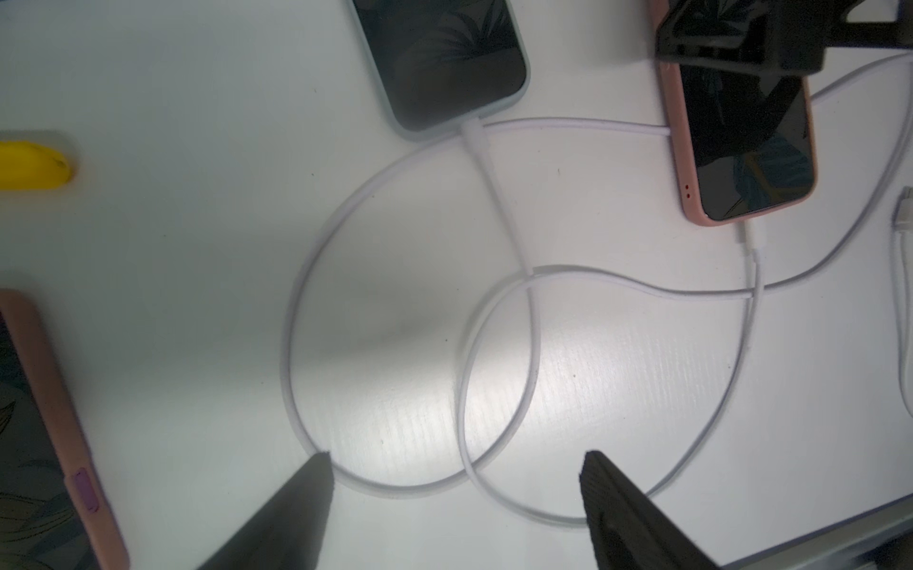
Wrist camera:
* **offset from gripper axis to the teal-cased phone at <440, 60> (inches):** left: 0.3 / up: 4.3
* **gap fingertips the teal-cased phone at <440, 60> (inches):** 6.4
